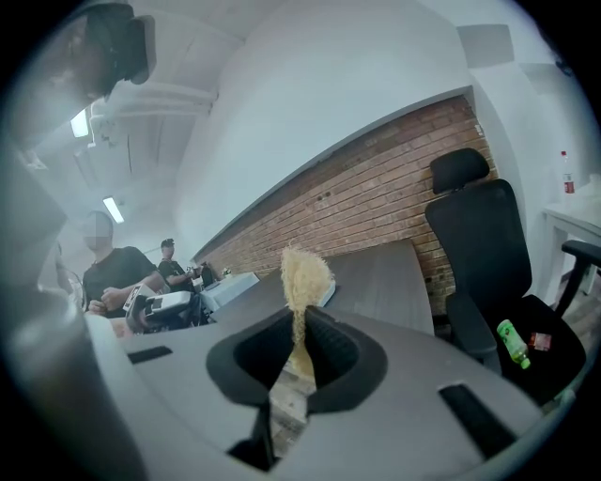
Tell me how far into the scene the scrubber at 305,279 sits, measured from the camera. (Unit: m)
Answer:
0.106
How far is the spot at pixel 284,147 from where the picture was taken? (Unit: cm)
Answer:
85.8
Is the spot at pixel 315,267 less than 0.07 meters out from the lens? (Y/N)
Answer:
N
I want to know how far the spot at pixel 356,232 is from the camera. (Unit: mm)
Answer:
919
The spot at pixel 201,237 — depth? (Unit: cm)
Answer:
222.9
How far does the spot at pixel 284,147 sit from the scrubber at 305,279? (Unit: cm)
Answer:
99.8
